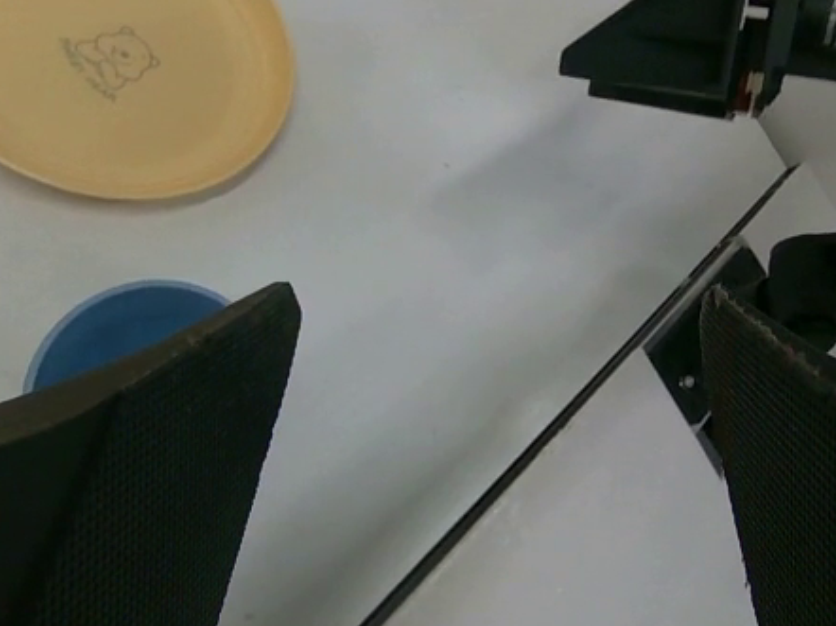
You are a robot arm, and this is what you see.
(1) Because of the blue cup, which side of the frame is the safe lane, right or left?
Solution: right
(2) Swiping the blue cup away from the gripper: right or left, from the camera's view?
Solution: left
